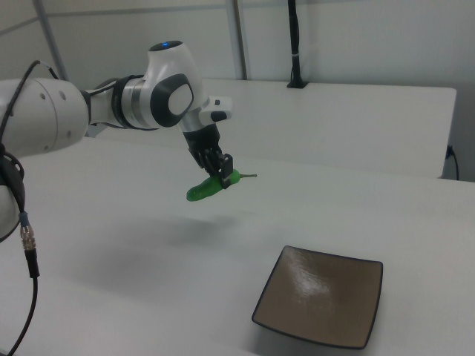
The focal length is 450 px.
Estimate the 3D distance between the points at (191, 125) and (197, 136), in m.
0.032
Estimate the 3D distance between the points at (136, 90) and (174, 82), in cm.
7.2
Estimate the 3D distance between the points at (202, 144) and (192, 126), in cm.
5.1
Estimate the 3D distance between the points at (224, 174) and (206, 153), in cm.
6.1
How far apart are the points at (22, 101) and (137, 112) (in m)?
0.265
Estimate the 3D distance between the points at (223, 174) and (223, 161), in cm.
4.7
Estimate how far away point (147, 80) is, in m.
0.833
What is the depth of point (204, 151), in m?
1.016
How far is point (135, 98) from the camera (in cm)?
82.8
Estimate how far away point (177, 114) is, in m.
0.845
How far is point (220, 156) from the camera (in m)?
0.986
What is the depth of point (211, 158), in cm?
100.8
